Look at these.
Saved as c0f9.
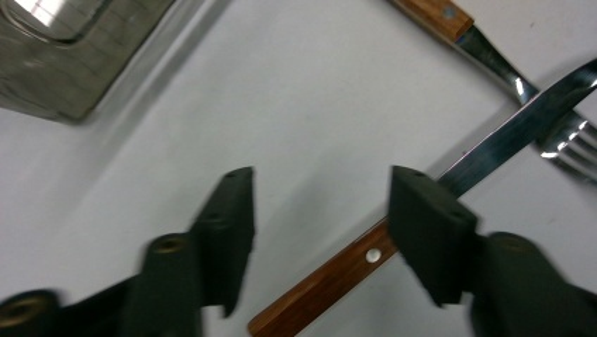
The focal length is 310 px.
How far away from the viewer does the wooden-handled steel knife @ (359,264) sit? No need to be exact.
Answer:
13 centimetres.
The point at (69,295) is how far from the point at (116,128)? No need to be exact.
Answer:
8 centimetres.
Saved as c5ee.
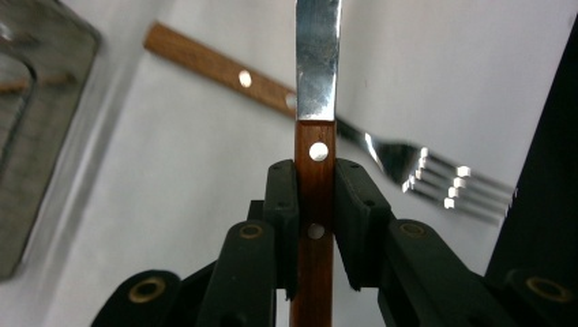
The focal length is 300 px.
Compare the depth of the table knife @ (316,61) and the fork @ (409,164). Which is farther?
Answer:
The fork.
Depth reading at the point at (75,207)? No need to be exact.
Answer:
16 centimetres.
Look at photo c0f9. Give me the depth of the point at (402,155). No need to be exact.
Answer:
14 centimetres.
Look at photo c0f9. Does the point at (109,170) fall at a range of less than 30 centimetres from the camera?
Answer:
Yes.
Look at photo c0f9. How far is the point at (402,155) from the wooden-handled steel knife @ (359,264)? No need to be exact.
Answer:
5 centimetres.
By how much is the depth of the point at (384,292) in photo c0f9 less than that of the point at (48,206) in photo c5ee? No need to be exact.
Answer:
3 centimetres.
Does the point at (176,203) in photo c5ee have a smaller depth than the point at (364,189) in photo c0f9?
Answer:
No.
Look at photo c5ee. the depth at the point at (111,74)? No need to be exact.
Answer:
17 centimetres.
